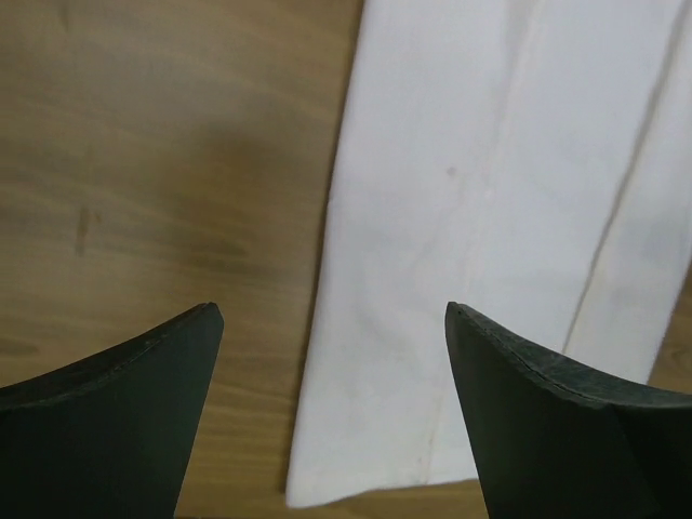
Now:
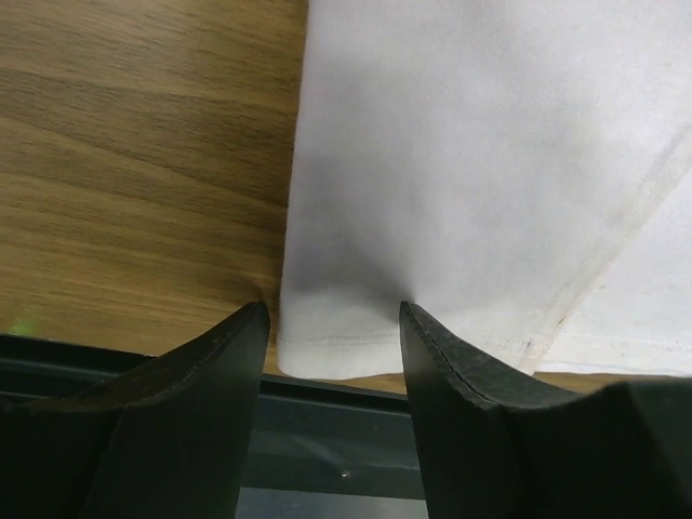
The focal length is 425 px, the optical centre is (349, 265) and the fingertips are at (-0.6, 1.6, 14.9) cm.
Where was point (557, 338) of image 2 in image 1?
[433, 453]
